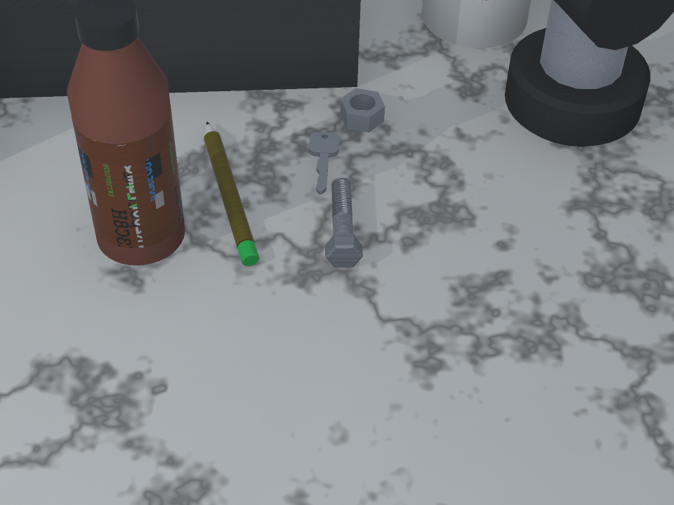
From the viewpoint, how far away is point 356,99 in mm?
751

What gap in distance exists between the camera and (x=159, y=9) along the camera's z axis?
71.8cm

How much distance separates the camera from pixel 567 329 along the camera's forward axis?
0.639 meters

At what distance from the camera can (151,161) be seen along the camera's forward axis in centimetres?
61.1

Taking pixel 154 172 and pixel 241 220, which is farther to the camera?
pixel 241 220

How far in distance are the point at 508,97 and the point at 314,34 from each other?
0.133 meters

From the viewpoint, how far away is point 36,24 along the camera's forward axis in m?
0.720

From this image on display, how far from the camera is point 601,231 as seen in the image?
689 millimetres

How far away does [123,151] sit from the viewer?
1.963 feet

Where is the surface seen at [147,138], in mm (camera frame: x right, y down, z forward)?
(-98, -59, 599)

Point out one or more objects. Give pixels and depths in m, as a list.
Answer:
- bottle [125,136]: 0.591 m
- pen [230,198]: 0.688 m

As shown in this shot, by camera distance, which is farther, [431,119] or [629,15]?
[431,119]

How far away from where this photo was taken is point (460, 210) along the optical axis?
2.294 feet

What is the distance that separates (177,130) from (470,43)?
0.215m

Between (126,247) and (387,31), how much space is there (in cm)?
27.3

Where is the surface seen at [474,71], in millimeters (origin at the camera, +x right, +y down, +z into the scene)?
(94, -124, 788)

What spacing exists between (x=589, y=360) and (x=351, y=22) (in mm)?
266

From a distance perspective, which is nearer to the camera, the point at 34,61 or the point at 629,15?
the point at 629,15
